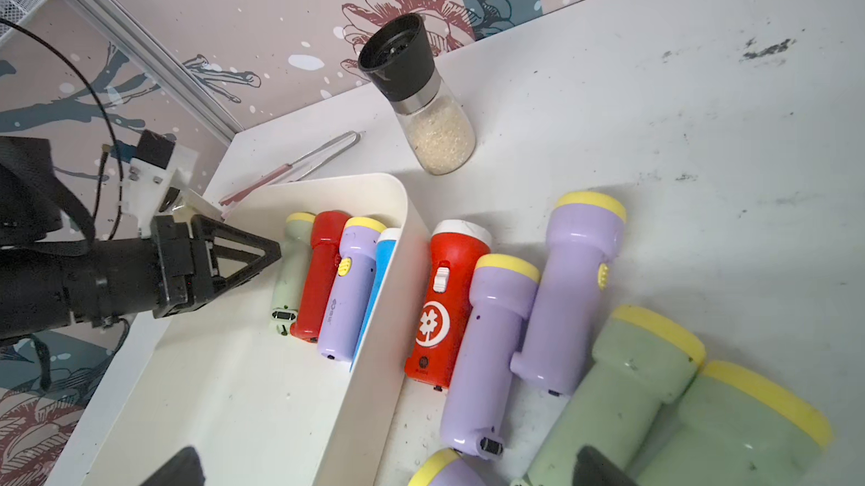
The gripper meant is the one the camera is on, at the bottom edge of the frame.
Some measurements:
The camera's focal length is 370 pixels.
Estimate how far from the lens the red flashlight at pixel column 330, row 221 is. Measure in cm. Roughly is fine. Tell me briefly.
Maybe 37 cm.
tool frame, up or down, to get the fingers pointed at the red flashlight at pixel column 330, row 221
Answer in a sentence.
Move down.
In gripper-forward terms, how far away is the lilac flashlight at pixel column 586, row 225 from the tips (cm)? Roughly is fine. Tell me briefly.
Roughly 16 cm.
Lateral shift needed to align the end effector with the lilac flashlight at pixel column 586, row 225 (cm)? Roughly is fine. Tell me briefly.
12 cm right, roughly.
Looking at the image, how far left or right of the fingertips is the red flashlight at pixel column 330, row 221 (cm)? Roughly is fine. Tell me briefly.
Approximately 6 cm left.
